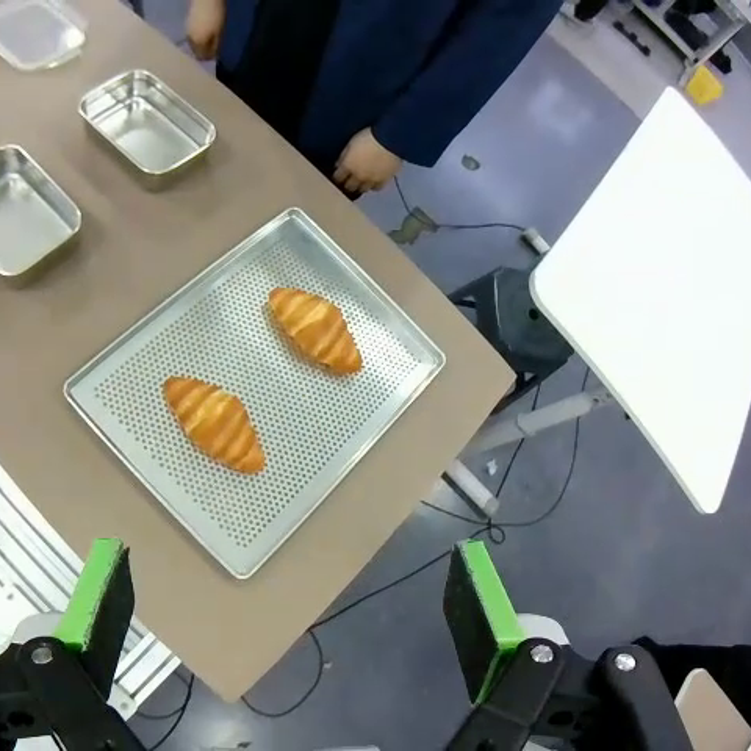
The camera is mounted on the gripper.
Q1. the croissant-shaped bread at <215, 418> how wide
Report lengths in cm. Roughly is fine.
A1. 7

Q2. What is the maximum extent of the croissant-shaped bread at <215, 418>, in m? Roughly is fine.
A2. 0.12

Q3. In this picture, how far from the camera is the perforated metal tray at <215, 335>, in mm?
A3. 694

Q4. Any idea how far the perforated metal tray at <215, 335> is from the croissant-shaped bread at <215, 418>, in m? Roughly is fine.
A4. 0.12

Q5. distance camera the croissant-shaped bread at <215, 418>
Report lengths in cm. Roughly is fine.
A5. 62

